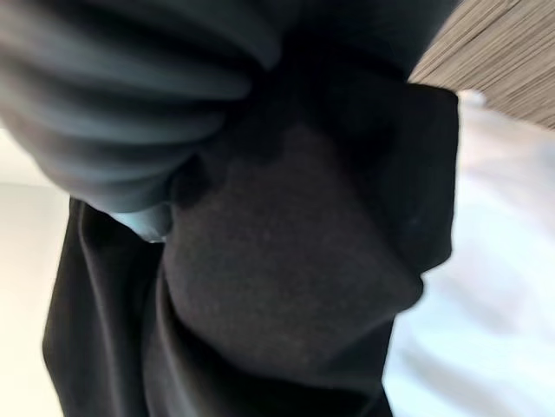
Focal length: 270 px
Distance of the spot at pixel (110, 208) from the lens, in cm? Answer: 6.9 centimeters
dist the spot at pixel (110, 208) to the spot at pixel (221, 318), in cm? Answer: 3.9 centimeters
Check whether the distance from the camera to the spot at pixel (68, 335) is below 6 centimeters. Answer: no
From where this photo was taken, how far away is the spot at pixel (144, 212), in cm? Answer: 7.4 centimeters
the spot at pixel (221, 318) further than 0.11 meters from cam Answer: no
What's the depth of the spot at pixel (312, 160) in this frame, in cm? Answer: 6.1 centimeters
